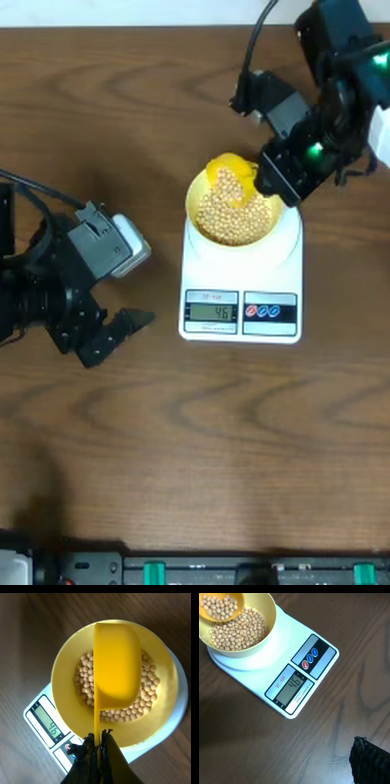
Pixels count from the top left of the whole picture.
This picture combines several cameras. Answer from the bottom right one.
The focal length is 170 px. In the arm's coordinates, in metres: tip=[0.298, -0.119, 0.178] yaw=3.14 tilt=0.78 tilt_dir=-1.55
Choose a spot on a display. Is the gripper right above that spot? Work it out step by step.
Display: pixel (292, 687)
Going straight down, the gripper lands at: (273, 747)
Gap right in the image ~ 0.030 m
Gap up in the image ~ 0.091 m
Image right, in the arm's axes = (cos(yaw), sin(yaw)) = (cos(3.14), sin(3.14)) = (-1.000, 0.002)
Image up, in the arm's axes = (-sin(yaw), cos(yaw)) = (-0.002, -1.000)
Move = gap right * image right + gap up * image up = 0.030 * (-1.000, 0.002) + 0.091 * (-0.002, -1.000) = (-0.030, -0.091) m
New position = tip + move = (0.298, -0.119) + (-0.030, -0.091) = (0.268, -0.210) m
Length of the move = sqrt((-0.030)**2 + (-0.091)**2) = 0.096 m
Lined up (within 0.02 m)? 0.096 >= 0.02, so no
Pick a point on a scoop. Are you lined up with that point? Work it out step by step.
Scoop: pixel (218, 606)
Going straight down, the gripper lands at: (273, 747)
Gap right in the image ~ -0.082 m
Gap up in the image ~ 0.199 m
Image right, in the arm's axes = (cos(yaw), sin(yaw)) = (cos(3.14), sin(3.14)) = (-1.000, 0.002)
Image up, in the arm's axes = (-sin(yaw), cos(yaw)) = (-0.002, -1.000)
Move = gap right * image right + gap up * image up = -0.082 * (-1.000, 0.002) + 0.199 * (-0.002, -1.000) = (0.082, -0.199) m
New position = tip + move = (0.298, -0.119) + (0.082, -0.199) = (0.380, -0.318) m
Length of the move = sqrt(0.082**2 + (-0.199)**2) = 0.215 m
Lined up (within 0.02 m)? 0.215 >= 0.02, so no
